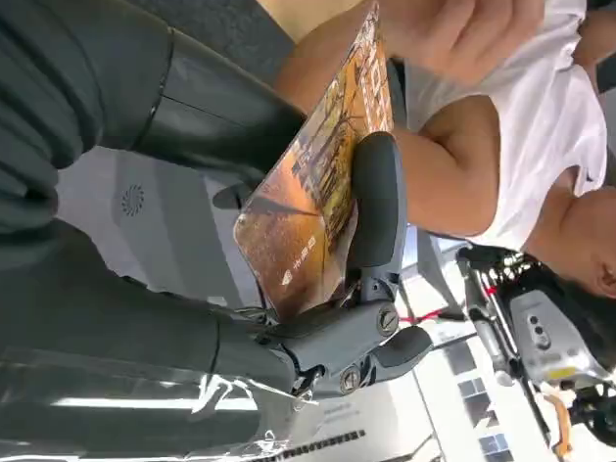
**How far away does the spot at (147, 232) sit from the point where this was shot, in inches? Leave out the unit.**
46.4

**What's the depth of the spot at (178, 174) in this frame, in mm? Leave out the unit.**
1290

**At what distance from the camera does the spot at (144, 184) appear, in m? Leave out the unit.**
1.237

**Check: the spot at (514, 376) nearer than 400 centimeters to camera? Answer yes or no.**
Yes.

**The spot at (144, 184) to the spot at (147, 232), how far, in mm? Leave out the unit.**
150

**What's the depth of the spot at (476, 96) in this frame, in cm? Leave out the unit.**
58.8

